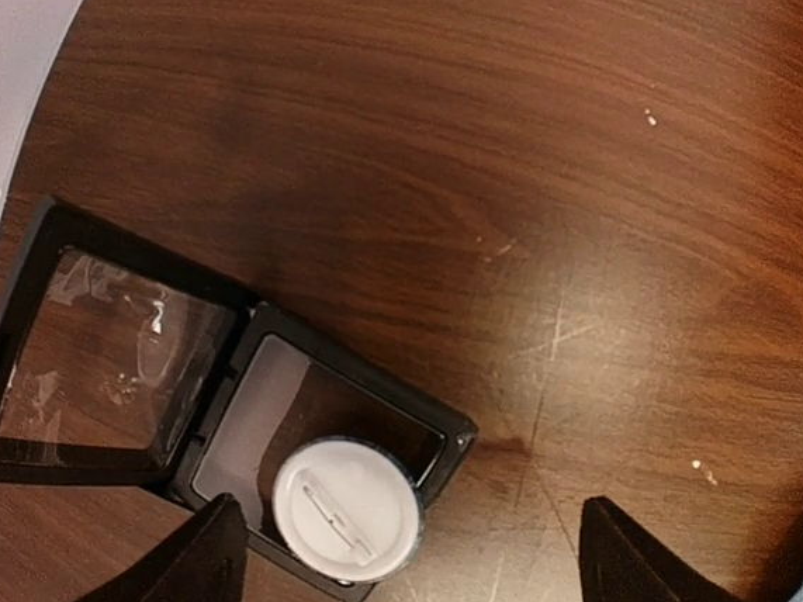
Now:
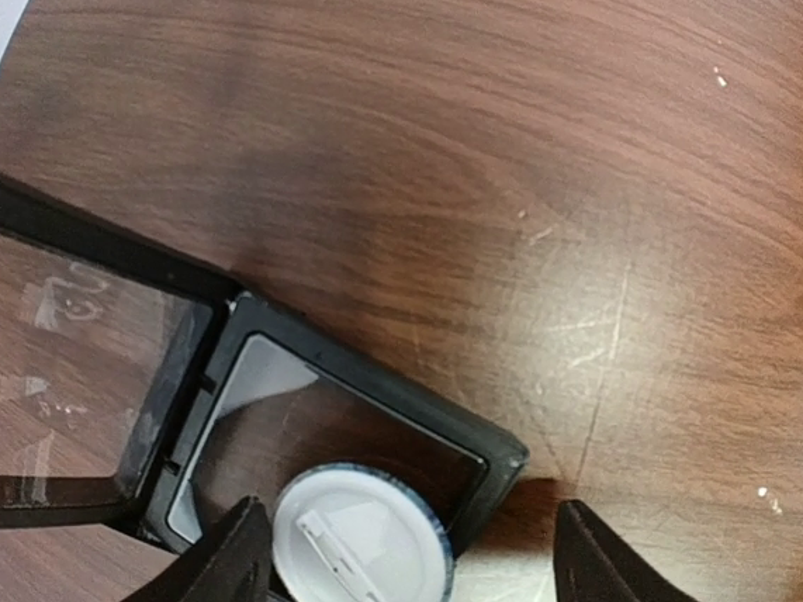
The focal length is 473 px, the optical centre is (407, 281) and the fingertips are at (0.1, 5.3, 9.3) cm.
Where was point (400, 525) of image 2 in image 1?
[382, 483]
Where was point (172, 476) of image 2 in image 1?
[198, 447]
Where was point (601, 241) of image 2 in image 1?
[543, 258]
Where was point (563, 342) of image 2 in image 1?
[514, 338]
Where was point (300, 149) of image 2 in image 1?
[304, 189]
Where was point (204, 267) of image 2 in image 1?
[233, 283]
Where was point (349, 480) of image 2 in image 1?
[342, 448]
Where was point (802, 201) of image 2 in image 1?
[724, 219]
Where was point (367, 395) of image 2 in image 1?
[357, 383]
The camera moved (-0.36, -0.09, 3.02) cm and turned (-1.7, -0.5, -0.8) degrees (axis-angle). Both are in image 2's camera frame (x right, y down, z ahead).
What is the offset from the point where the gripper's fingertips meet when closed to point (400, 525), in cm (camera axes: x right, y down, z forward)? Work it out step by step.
In image 1: (382, 483)
Lens distortion: too large to triangulate
Estimated depth ~ 8.6 cm
Right of the camera ~ -0.2 cm
Down from the camera ~ 4.9 cm
From the fingertips = (right, down, depth) - fingertips = (-0.2, 4.9, 8.6) - (0.1, 5.3, 9.3) = (-0.3, -0.4, -0.7) cm
Is that point where the fingertips would close? yes
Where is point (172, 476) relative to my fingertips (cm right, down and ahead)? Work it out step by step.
In image 1: (198, 447)
Lens distortion: too large to triangulate
Estimated depth ~ 9.8 cm
Right of the camera ~ -5.7 cm
Down from the camera ~ 4.7 cm
From the fingertips = (right, down, depth) - fingertips = (-5.7, 4.7, 9.8) - (0.1, 5.3, 9.3) = (-5.8, -0.6, 0.5) cm
Is that point where the fingertips would close? no
